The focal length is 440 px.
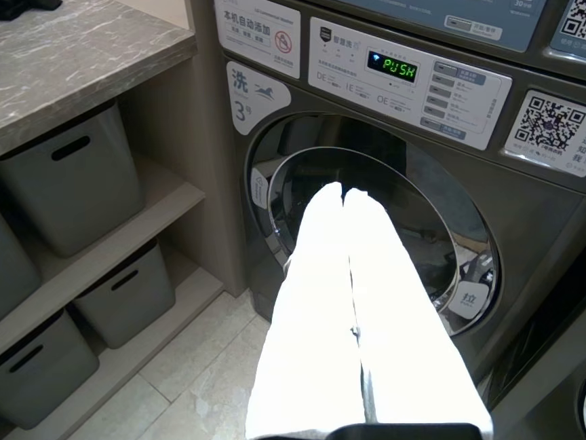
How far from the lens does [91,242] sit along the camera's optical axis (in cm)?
100.4

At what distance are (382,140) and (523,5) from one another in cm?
26.6

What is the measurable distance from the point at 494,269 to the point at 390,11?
42.2 centimetres

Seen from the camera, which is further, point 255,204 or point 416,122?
point 255,204

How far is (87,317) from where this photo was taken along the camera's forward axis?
1115 mm

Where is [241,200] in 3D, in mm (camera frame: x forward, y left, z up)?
(1087, 126, 47)

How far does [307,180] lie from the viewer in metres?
0.866

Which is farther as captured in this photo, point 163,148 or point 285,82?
point 163,148

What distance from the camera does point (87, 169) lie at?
0.888m

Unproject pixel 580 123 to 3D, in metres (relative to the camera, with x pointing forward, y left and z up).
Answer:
(0.485, -0.320, 0.107)

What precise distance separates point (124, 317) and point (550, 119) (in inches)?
43.89

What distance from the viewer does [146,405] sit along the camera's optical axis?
1.221 meters

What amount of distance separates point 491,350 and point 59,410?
1.088m

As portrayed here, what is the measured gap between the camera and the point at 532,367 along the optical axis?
0.805 meters

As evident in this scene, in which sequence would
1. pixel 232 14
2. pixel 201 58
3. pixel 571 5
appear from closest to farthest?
pixel 571 5, pixel 232 14, pixel 201 58

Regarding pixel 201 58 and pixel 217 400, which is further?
pixel 217 400

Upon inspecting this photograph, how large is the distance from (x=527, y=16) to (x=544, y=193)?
0.735ft

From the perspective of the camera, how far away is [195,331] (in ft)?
4.546

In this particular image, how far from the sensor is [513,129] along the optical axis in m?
0.533

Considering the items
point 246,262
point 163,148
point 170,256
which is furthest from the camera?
point 170,256

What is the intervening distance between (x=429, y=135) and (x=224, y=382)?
38.00 inches

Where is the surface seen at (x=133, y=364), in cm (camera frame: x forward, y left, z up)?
(126.7, 45.7, -41.7)

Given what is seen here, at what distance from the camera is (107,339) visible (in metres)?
1.224
